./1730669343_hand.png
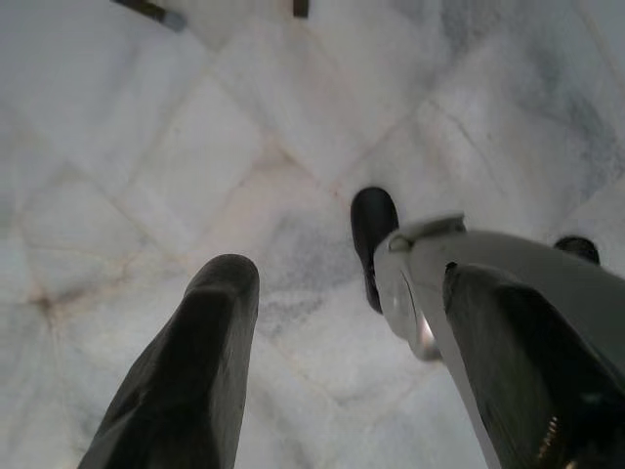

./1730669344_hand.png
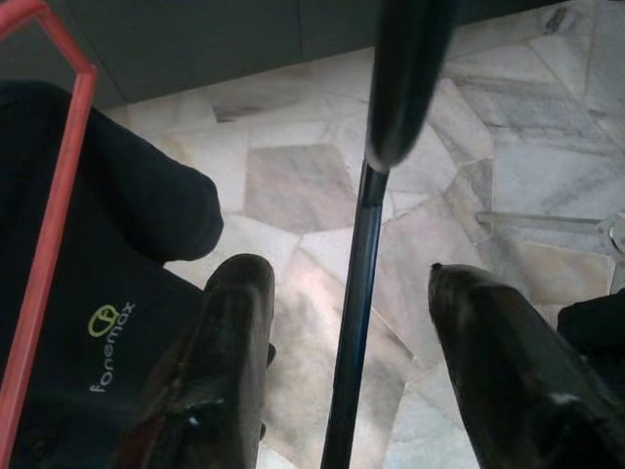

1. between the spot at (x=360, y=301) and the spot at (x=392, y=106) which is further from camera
the spot at (x=360, y=301)
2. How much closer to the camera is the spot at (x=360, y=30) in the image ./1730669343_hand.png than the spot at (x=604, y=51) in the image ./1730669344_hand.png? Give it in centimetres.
56.9 cm
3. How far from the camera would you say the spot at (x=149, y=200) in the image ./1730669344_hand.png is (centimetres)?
30.0 cm
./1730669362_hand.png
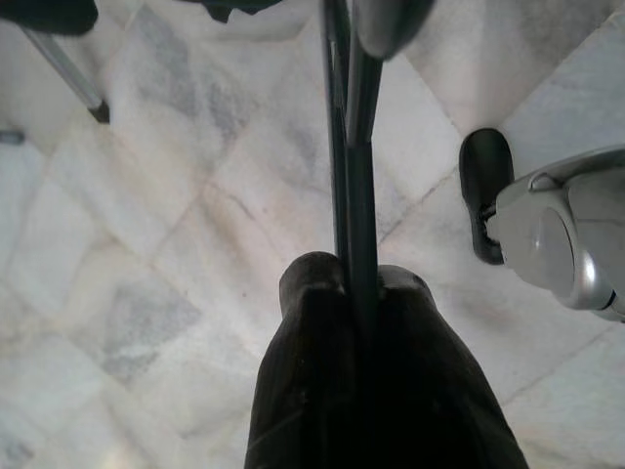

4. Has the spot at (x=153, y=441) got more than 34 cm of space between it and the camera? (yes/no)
yes
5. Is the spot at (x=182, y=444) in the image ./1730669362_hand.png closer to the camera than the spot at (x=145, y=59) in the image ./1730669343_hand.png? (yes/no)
no
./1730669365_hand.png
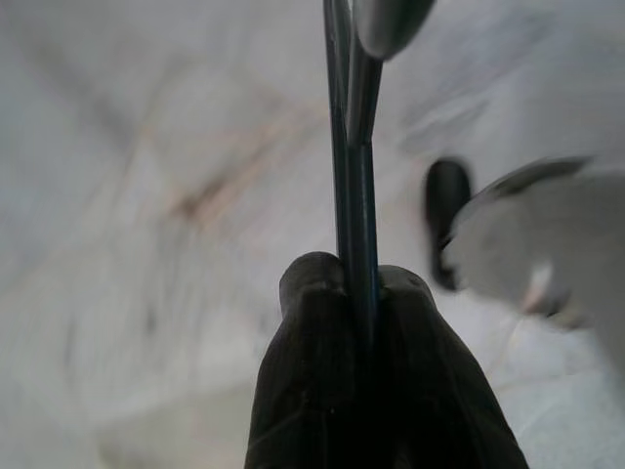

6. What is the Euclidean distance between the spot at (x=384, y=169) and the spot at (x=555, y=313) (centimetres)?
40.0 cm
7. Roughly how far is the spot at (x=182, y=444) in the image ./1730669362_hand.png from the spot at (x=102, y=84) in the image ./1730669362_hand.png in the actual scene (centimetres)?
69.9 cm
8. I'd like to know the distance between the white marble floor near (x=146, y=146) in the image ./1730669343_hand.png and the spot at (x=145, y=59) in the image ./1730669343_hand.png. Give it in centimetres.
13.2 cm
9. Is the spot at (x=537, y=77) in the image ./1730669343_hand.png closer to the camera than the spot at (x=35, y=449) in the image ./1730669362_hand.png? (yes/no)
yes
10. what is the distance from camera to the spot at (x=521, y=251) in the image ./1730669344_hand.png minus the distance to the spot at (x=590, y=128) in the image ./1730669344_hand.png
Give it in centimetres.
-14.2 cm
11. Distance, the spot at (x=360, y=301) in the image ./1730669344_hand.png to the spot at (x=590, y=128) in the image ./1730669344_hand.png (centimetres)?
121.6 cm
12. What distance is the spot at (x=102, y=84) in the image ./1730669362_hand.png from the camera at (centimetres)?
67.8 cm
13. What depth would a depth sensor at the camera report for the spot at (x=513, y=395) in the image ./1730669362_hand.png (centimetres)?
62.6 cm
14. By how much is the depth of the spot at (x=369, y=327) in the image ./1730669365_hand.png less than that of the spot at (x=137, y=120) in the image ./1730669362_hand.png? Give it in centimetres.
60.8 cm
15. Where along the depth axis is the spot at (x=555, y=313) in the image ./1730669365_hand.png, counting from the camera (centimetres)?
21.4 cm
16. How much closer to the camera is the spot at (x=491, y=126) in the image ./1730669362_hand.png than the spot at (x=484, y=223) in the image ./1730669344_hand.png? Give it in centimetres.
36.3 cm
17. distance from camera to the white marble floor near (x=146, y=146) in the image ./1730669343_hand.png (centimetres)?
62.0 cm
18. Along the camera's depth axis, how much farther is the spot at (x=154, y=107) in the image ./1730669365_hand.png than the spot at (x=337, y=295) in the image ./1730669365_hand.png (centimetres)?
56.6 cm
